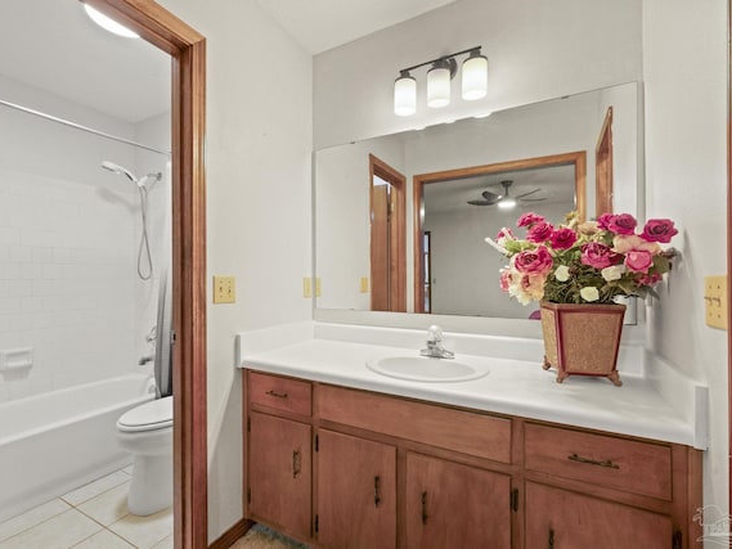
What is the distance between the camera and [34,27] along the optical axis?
1.70 meters

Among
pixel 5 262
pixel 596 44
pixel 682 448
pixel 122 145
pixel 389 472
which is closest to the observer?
pixel 682 448

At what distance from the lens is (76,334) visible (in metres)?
2.48

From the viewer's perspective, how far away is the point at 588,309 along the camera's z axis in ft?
3.76

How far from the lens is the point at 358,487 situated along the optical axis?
4.18ft

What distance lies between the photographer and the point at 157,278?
110 inches

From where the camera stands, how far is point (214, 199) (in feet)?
4.71

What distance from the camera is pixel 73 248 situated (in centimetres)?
248

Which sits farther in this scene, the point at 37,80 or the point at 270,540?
the point at 37,80

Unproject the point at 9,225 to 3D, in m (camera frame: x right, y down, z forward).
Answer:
(-2.35, -0.32, 2.17)

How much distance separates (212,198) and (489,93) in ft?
4.47

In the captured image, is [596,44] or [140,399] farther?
[140,399]

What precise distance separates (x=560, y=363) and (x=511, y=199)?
0.76m

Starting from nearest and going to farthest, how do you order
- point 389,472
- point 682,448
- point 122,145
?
1. point 682,448
2. point 389,472
3. point 122,145

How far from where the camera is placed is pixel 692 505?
33.3 inches

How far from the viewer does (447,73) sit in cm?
170

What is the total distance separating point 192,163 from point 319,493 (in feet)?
4.62

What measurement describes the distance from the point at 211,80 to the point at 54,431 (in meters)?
2.03

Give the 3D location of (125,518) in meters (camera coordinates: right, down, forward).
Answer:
(-1.20, 1.21, 1.65)

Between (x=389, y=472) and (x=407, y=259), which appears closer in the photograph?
(x=389, y=472)

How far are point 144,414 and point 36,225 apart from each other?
1.61m

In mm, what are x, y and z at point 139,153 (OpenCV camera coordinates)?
(-1913, -1020, 2811)

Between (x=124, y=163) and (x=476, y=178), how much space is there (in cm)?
278
